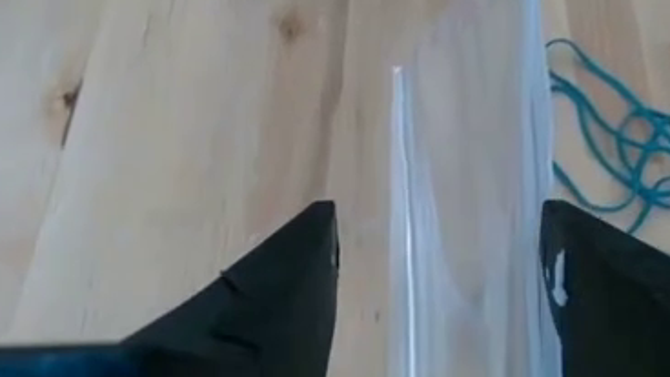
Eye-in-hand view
Is the gap between the camera and the spot at (629,135) smaller than 20 centimetres?
A) No B) Yes
Answer:
A
In the actual world, the spot at (594,173) is how far from the spot at (377,95)?
A) 3.5 centimetres B) 5.3 centimetres C) 12.2 centimetres D) 8.0 centimetres
Answer:
C
Judging from the image, how far is the spot at (629,135) from the spot at (66,254)?
A) 28.7 centimetres B) 18.6 centimetres
Answer:
A
Guess how far the spot at (159,126) is from the lens.
A) 30.3 centimetres B) 15.6 centimetres
Answer:
A
Report the depth value at the spot at (594,173).
A) 30.0 centimetres B) 62.0 centimetres C) 128.3 centimetres
Answer:
A
